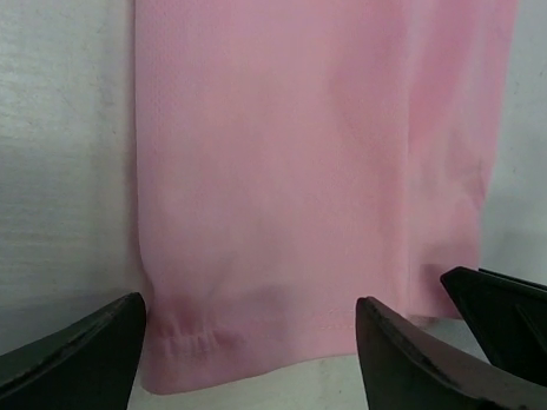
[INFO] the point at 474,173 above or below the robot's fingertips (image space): above
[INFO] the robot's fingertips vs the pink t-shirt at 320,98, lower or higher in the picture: lower
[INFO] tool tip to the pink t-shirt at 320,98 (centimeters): 9.5
